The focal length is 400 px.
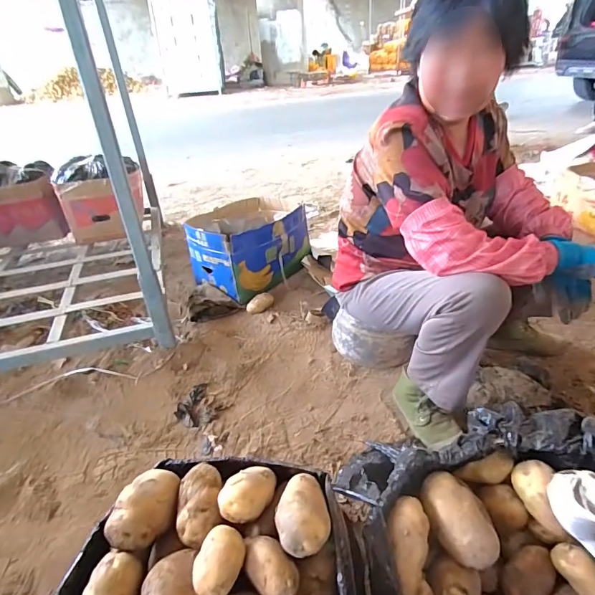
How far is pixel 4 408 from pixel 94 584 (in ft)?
2.78

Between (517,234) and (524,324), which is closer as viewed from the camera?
(517,234)

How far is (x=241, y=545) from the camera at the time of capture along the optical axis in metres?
0.52

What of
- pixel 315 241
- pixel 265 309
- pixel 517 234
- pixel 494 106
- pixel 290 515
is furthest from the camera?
pixel 315 241

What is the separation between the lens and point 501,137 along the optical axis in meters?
0.92

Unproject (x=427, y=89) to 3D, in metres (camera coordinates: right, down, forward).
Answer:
(0.245, -0.392, 0.750)

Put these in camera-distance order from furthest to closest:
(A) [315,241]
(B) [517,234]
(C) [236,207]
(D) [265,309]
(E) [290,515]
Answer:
(A) [315,241]
(C) [236,207]
(D) [265,309]
(B) [517,234]
(E) [290,515]

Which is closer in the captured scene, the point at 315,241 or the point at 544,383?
the point at 544,383

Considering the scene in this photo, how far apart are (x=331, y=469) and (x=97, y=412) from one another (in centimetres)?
67.0

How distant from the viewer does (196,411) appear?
1075 mm

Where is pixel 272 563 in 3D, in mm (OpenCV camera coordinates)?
(-30, 327, 490)

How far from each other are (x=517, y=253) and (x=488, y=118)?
0.36 meters

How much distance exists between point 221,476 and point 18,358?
3.198 ft

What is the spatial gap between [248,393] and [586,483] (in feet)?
2.93

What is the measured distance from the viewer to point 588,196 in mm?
1794

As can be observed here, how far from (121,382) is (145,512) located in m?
0.73

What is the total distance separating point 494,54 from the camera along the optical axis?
2.293 feet

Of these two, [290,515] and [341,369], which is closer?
[290,515]

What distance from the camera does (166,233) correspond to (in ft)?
7.48

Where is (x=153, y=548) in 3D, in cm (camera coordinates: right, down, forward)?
(-21.3, 36.9, 58.7)

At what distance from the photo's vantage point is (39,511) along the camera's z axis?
0.87 m

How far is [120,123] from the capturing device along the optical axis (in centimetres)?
196.6

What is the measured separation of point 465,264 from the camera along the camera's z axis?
738mm
